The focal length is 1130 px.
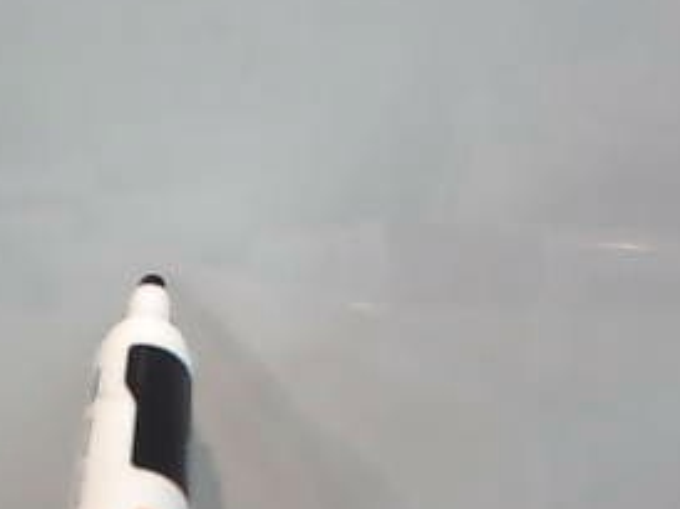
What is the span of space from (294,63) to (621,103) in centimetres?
5.0

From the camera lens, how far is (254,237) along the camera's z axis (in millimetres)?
182

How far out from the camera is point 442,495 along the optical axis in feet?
0.567

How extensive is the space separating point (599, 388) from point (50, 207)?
0.111 meters

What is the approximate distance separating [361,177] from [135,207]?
50 mm

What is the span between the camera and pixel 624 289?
0.481ft

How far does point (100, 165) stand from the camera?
0.201 meters

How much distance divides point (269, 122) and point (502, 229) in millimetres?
41

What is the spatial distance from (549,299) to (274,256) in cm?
4.7

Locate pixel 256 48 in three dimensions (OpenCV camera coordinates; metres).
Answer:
(-0.013, -0.031, 0.172)

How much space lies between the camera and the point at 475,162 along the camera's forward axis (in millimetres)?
154

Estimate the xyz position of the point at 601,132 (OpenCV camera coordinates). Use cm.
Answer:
(3.1, -1.5, 14.3)

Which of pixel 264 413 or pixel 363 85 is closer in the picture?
pixel 363 85

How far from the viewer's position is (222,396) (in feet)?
0.648

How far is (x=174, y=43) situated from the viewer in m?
0.182

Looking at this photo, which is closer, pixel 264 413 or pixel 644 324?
pixel 644 324

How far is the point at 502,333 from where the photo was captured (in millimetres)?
159

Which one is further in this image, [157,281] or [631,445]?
[157,281]

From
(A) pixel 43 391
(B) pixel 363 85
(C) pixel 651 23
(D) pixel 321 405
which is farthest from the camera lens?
(A) pixel 43 391

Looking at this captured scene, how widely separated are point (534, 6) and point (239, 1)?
0.048 metres

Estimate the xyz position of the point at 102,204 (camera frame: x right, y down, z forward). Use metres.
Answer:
(-0.043, -0.009, 0.204)

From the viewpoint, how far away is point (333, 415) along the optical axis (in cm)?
18.2

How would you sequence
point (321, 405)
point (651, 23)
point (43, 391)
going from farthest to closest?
point (43, 391) > point (321, 405) > point (651, 23)
